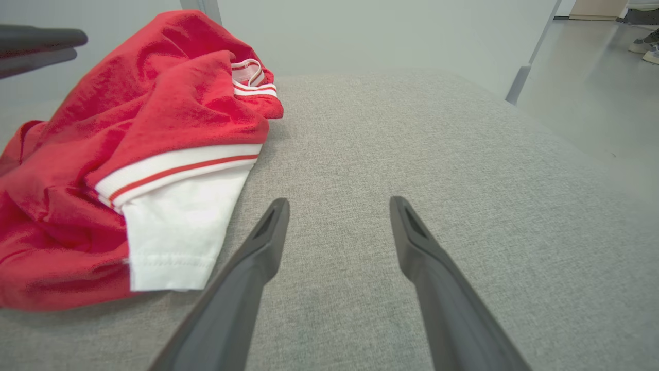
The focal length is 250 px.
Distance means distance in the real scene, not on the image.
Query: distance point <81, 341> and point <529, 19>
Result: 1.125 metres.
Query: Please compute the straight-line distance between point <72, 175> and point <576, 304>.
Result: 0.309 metres.
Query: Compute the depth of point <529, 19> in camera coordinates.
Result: 0.735 metres.
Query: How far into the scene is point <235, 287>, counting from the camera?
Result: 0.066 metres.
